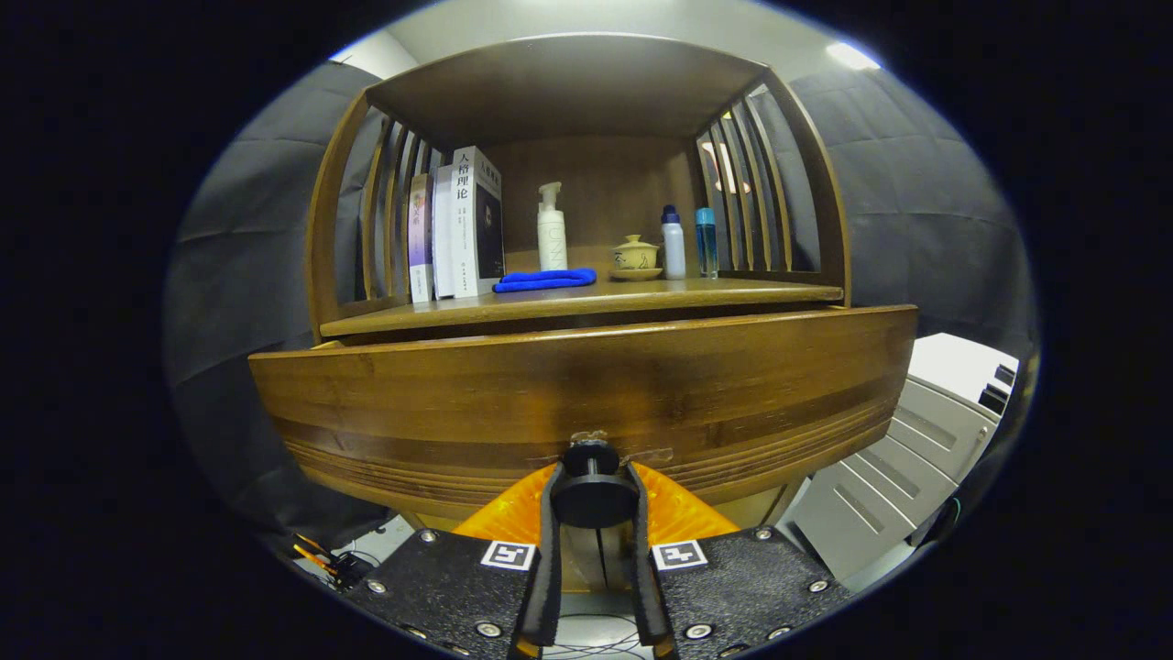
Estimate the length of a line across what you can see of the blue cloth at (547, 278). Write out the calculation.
Real span ≈ 14.2 cm
Opposite edges: (497, 283), (596, 275)
Apparent span = √((596 − 497)² + (283 − 275)²) = 99 px
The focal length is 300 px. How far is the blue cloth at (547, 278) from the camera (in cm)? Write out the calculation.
Depth = focal length × real span ÷ apparent span = 300 × 14.2 ÷ 99 = 43.0 cm
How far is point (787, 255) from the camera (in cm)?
30.3
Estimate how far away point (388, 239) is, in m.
0.33
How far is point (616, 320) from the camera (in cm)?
22.6
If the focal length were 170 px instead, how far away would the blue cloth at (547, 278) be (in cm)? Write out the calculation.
Depth = focal length × real span ÷ apparent span = 170 × 14.2 ÷ 99 = 24.4 cm
